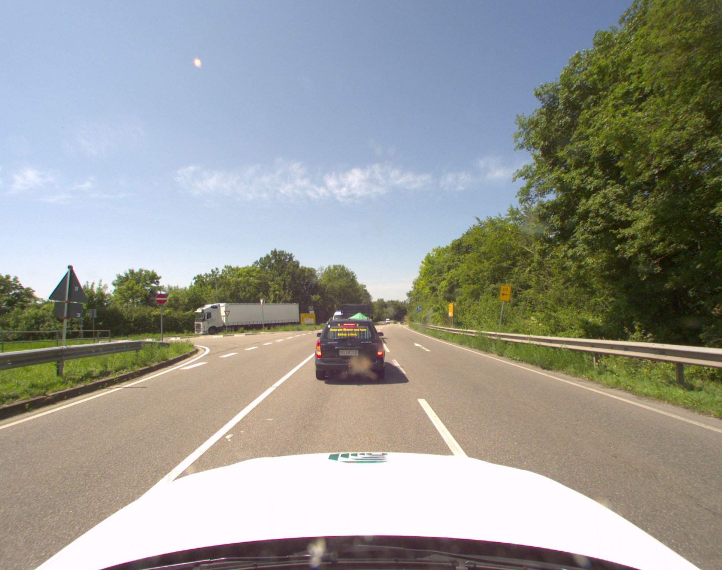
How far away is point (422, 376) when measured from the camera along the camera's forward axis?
876cm

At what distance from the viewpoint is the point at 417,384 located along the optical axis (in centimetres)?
775

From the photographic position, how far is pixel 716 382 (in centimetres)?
754

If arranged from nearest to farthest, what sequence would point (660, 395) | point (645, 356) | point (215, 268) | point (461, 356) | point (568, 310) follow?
point (660, 395)
point (645, 356)
point (461, 356)
point (568, 310)
point (215, 268)

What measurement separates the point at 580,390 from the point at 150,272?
2429 inches

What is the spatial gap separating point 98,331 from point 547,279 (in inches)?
2007

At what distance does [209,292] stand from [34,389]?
5140 cm

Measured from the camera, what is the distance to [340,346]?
804 cm

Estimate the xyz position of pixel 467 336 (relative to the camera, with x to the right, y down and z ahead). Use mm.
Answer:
(5355, 2619, 18371)

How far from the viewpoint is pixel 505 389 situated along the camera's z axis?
23.7ft

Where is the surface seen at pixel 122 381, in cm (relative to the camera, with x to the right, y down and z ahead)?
(-582, 233, 856)

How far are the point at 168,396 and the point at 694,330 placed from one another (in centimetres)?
1491

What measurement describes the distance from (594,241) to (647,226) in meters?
2.35

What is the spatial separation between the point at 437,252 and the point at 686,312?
42.6 meters

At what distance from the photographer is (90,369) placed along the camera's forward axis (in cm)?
857

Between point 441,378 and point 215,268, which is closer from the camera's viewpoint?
point 441,378

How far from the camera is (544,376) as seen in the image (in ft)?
28.2

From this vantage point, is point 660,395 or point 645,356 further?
point 645,356

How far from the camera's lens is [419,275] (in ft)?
219

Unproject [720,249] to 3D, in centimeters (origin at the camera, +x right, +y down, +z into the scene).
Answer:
(881, -83, 922)

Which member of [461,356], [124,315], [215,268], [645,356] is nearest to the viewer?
[645,356]

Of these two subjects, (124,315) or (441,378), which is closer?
(441,378)

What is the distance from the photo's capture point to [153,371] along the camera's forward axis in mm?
10109
